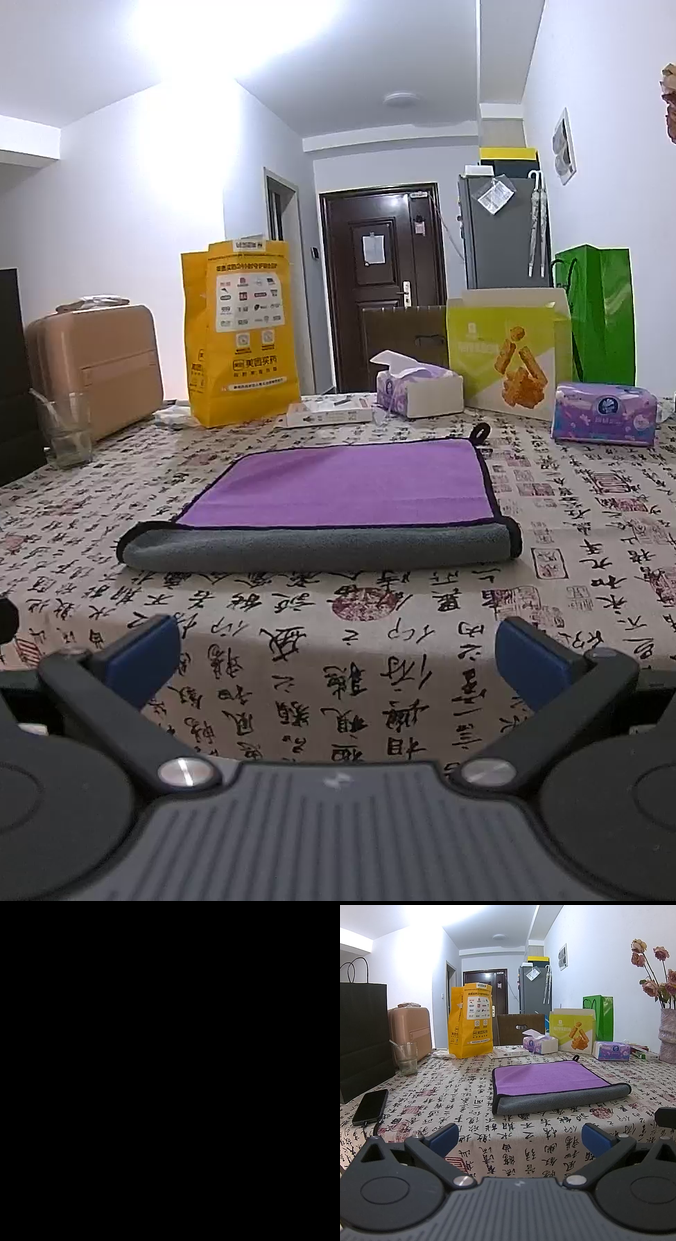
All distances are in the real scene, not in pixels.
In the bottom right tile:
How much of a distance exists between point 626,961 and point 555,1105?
1287 mm

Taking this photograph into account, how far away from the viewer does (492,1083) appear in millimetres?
494

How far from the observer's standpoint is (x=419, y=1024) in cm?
75.0

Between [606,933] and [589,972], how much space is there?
20.31 inches

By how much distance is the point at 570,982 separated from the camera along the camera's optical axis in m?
2.19

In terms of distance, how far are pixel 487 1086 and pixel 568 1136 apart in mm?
259

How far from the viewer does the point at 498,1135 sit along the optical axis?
0.28m

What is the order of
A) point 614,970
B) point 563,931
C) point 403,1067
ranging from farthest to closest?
point 563,931 → point 614,970 → point 403,1067

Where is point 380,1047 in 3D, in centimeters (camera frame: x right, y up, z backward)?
(-41.3, 8.2, -52.0)

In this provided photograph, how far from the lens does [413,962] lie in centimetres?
256.1

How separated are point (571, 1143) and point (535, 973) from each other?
3.45 meters

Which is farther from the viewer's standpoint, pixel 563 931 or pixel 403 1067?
pixel 563 931

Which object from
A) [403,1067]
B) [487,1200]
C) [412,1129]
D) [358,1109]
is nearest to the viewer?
[487,1200]

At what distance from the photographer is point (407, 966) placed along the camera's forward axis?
8.405ft

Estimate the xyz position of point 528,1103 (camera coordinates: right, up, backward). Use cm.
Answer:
(3.7, -5.4, -34.3)

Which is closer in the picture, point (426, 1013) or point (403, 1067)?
point (403, 1067)

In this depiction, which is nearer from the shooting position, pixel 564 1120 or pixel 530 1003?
pixel 564 1120

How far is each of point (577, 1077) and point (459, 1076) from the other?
0.34 meters

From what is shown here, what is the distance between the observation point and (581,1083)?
1.493 feet

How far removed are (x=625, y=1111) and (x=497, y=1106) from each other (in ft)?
0.80

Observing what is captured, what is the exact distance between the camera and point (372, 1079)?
490 millimetres

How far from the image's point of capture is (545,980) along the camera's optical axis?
124.42 inches

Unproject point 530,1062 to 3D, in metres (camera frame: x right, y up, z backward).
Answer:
(0.080, 0.036, -0.683)
